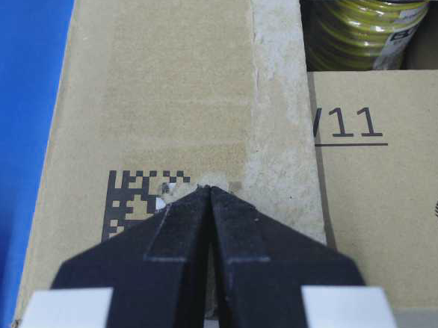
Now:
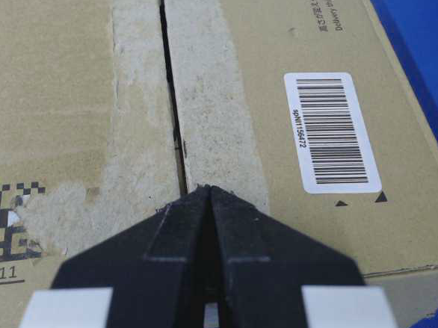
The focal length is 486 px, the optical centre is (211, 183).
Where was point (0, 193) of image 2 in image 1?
[148, 178]
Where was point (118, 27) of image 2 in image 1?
[258, 15]
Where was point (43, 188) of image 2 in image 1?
[188, 178]
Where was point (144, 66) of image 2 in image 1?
[284, 60]
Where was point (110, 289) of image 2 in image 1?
on the gripper
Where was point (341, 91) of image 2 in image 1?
out of view
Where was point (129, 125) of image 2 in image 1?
[270, 120]
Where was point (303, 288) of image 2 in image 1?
on the gripper
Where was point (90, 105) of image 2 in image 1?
[231, 97]
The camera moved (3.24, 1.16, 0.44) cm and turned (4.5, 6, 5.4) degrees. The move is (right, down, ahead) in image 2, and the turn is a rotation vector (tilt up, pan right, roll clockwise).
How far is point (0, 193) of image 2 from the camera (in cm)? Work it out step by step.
Same point in image 1: (148, 178)
Lens distortion: small
With the camera's turn undone = (148, 178) rotated by (-4.5, -6, -5.4) degrees = (97, 225)
Shift in x = 97 − 0 = 97 px
Pixels from centre = 97 − 211 = -114 px
Depth = (focal length × move right − pixels from centre × move ahead) ÷ shift = (486 × 3.24 − (-114) × 0.44) ÷ 97 = (1574.64 − (-50.16)) ÷ 97 = 1624.8 ÷ 97 = 16.8 cm
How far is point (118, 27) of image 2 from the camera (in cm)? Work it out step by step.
Same point in image 1: (258, 15)
Lens distortion: small
With the camera's turn undone = (258, 15) rotated by (-4.5, -6, -5.4) degrees = (193, 56)
Shift in x = 193 − 118 = 75 px
Pixels from centre = 193 − 211 = -18 px
Depth = (focal length × move right − pixels from centre × move ahead) ÷ shift = (486 × 3.24 − (-18) × 0.44) ÷ 75 = (1574.64 − (-7.92)) ÷ 75 = 1582.56 ÷ 75 = 21.1 cm
